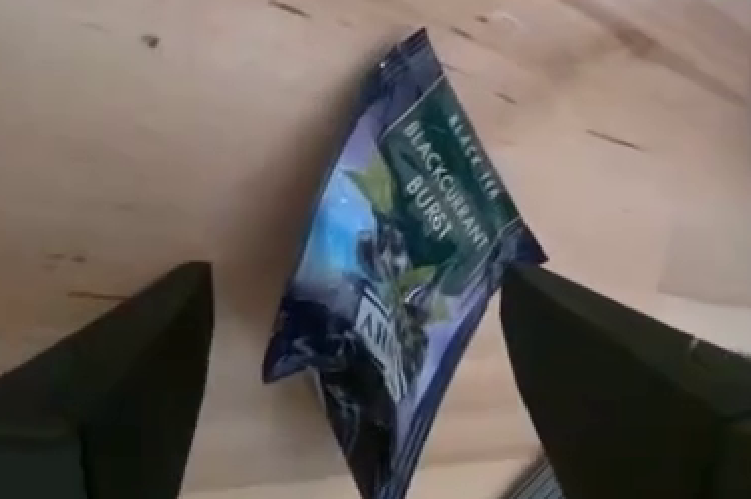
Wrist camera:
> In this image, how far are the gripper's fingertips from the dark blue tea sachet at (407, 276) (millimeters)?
around 9mm
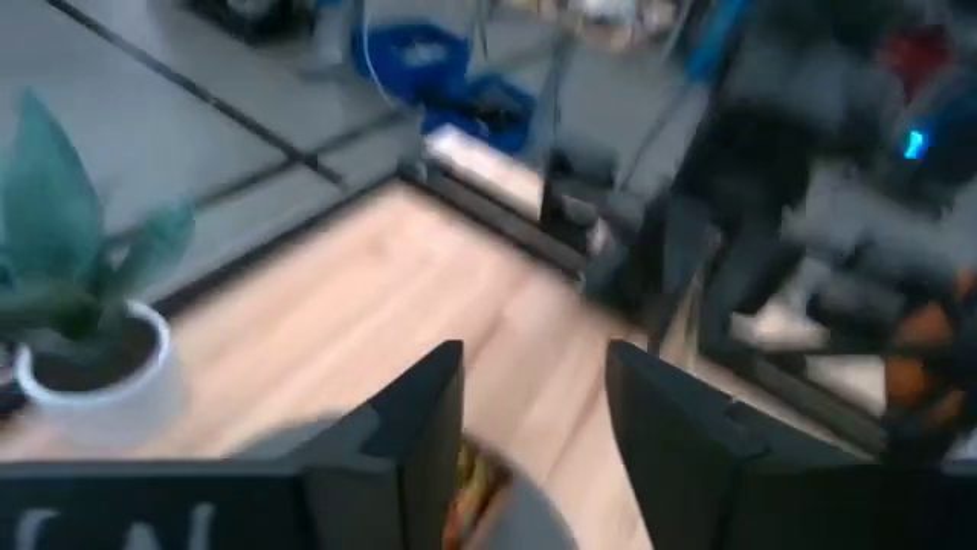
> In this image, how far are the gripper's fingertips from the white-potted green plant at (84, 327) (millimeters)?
around 341mm
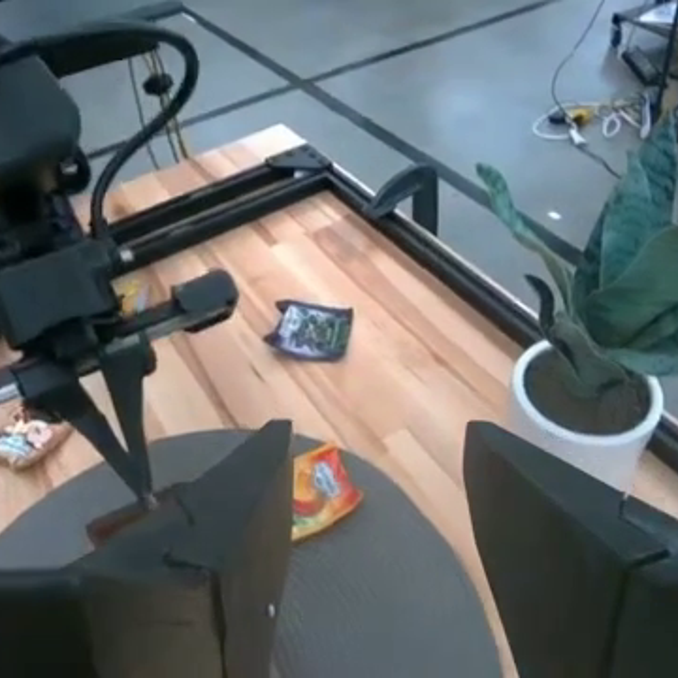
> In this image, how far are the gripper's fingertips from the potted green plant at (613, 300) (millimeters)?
around 268mm
